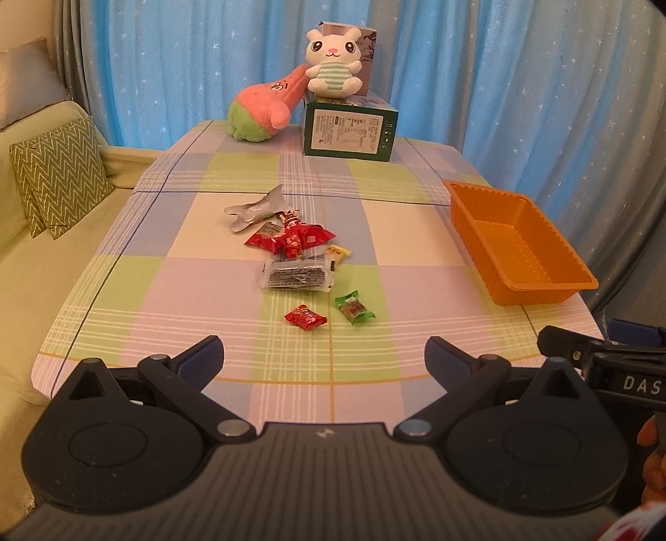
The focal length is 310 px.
Between the green candy located at (x=354, y=308) and the pink-and-green plush located at (x=260, y=108), the greater distance from the camera belongs to the pink-and-green plush.
Measured from the camera, the green box located at (x=349, y=131) is 64.5 cm away.
Depth-wise, of the white plush rabbit located at (x=333, y=63) and the small red candy located at (x=305, y=317), the nearer is the small red candy.
When the crumpled silver wrapper located at (x=256, y=210) and the spot at (x=440, y=189) are compared by camera distance, the farther is the spot at (x=440, y=189).
The camera's distance to the spot at (x=132, y=396) comes out to 7.9 cm.
Looking through the camera, the spot at (x=101, y=196) is about 103.8 cm away.
